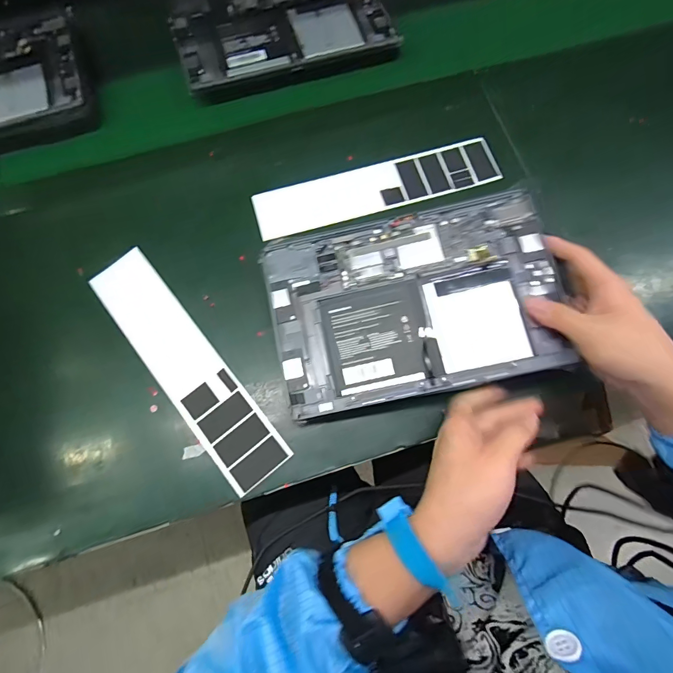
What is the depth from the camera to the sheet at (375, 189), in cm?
43.3
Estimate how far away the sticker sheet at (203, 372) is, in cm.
37.7
